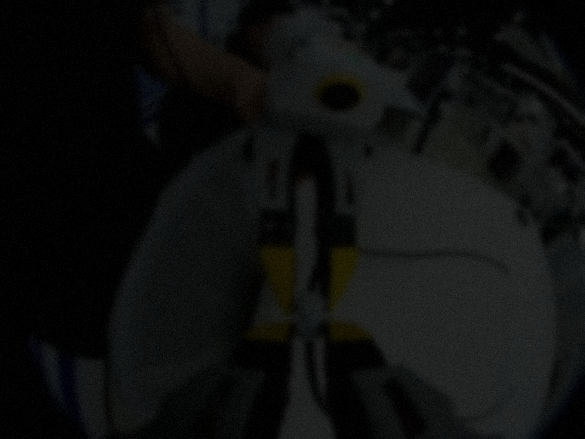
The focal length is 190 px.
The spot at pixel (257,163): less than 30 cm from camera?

Yes

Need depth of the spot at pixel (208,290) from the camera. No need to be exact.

24 cm

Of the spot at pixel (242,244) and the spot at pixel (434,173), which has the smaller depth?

The spot at pixel (242,244)

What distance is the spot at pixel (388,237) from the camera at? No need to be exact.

35 cm

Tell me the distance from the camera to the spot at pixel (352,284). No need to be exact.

29 cm

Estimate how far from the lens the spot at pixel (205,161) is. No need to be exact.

24 cm

